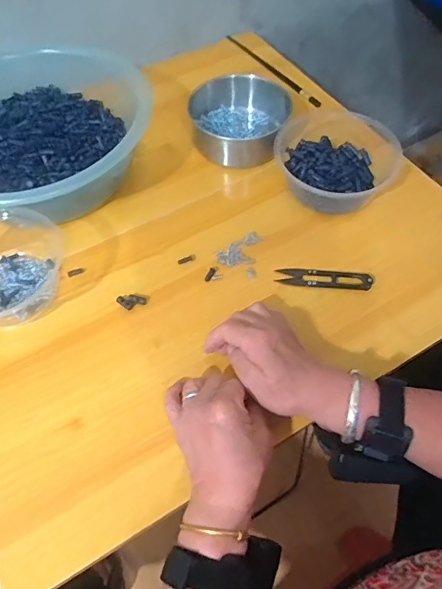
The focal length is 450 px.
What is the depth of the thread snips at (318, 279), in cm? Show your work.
Edges: (274, 272), (374, 279)
Real size: about 10.7 cm
Size in pixels = sqrt((374 - 274)^2 + (279 - 272)^2) = 100 px
Distance from the camera = focal length * real size / size in pixels = 450 * 10.7 / 100 = 48.1 cm
